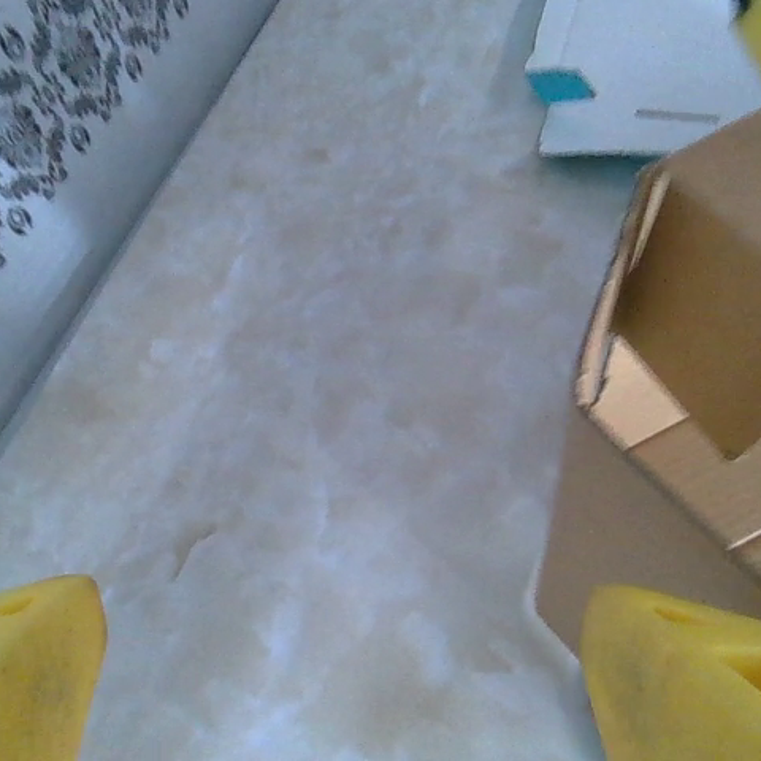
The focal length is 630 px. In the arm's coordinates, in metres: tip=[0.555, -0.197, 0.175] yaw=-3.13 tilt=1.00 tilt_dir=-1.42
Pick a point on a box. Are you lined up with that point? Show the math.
Box: pixel (730, 398)
Where the gripper would land if lowered vertically: (425, 692)
Gap right in the image ≈ 0.076 m
Gap up in the image ≈ 0.044 m
Image right, in the arm's axes = (cos(yaw), sin(yaw)) = (cos(-3.13), sin(-3.13)) = (-1.000, -0.012)
Image up, in the arm's axes = (-sin(yaw), cos(yaw)) = (0.012, -1.000)
Move = gap right · image right + gap up · image up = 0.076 · (-1.000, -0.012) + 0.044 · (0.012, -1.000) = (-0.075, -0.045) m
Target = tip + move = (0.555, -0.197) + (-0.075, -0.045) = (0.480, -0.242) m
Distance to move = √((-0.075)² + (-0.045)²) = 0.087 m
Lined up (within 0.02 m)? 0.087 ≥ 0.02, so no
